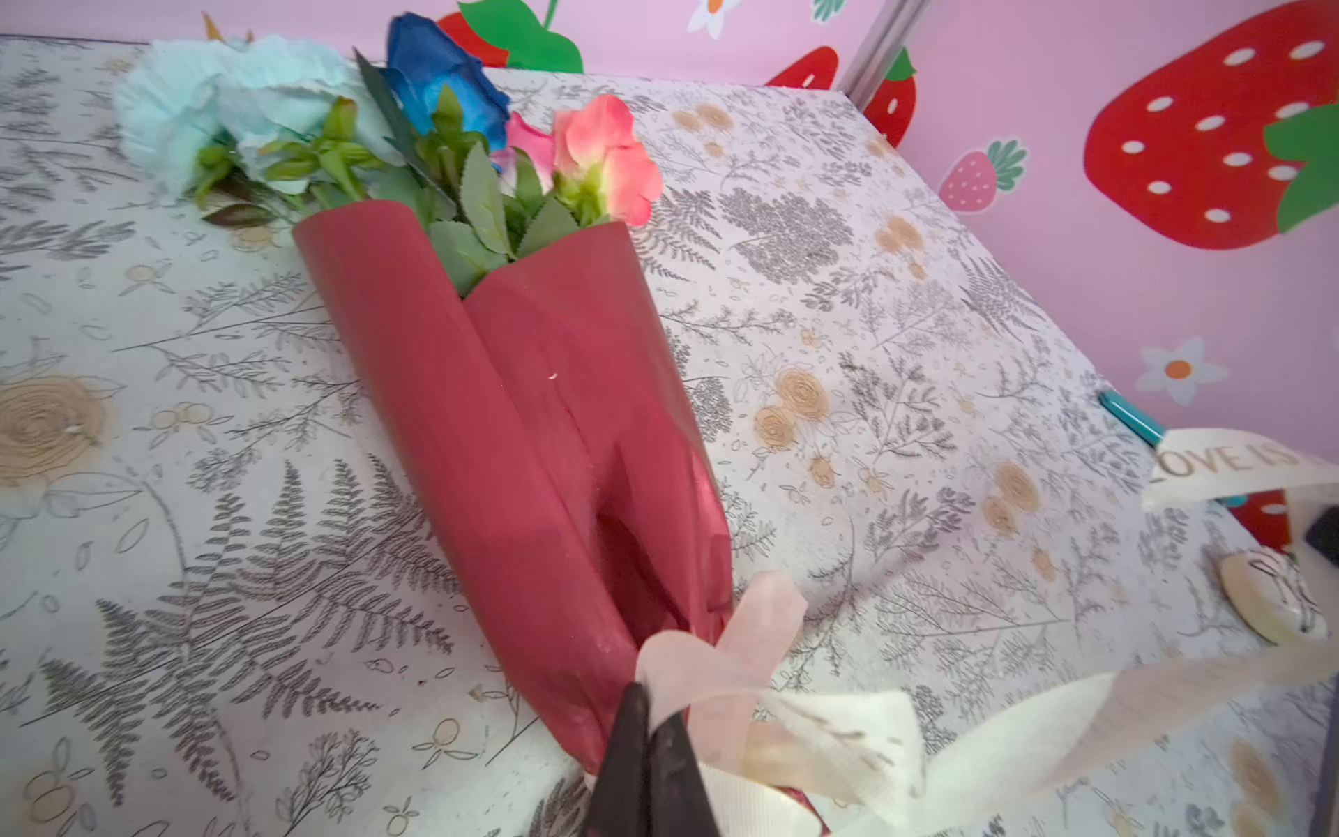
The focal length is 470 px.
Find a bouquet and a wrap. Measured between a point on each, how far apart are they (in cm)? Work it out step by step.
Bouquet: at (527, 466), depth ≈ 16.4 cm
Wrap: at (560, 585), depth ≈ 15.7 cm
Gap in the image plane ≈ 3.9 cm
Depth gap = 16.4 - 15.7 = 0.7 cm
Total distance = sqrt(gap in the image plane^2 + depth gap^2) = sqrt(3.9^2 + 0.7^2) = 4.0 cm
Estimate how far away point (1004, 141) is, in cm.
53.9
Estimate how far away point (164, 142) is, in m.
0.208
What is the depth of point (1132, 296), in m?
0.486
